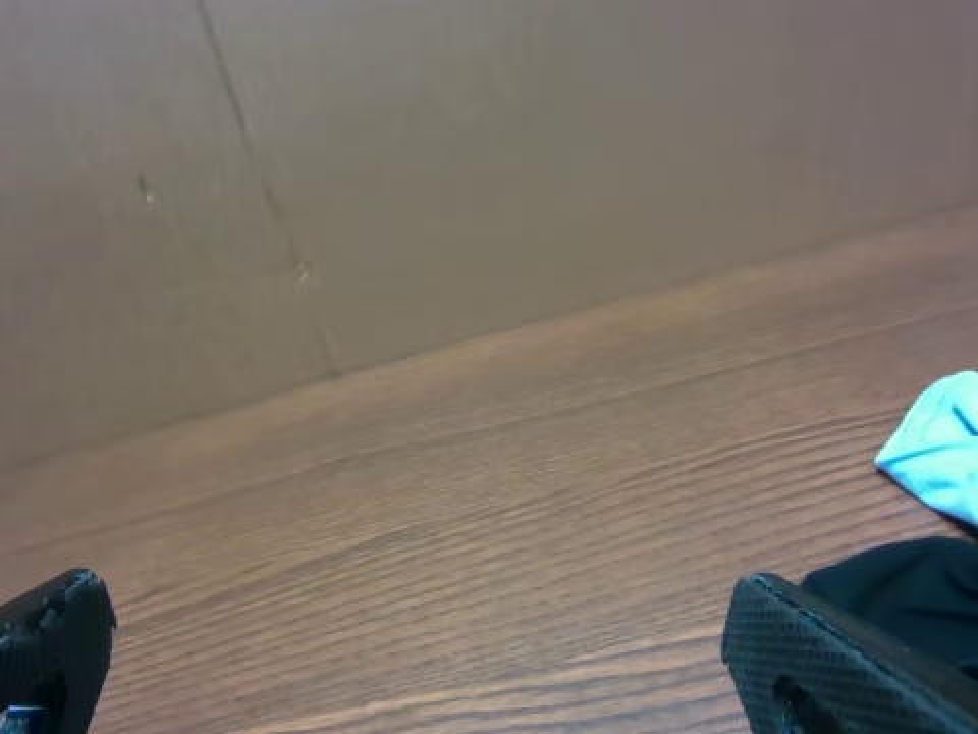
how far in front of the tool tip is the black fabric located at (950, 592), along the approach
5.0 inches.
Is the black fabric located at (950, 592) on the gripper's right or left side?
Right.
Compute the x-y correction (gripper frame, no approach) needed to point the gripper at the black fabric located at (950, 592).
Right: 8.2 inches / down: 4.6 inches.
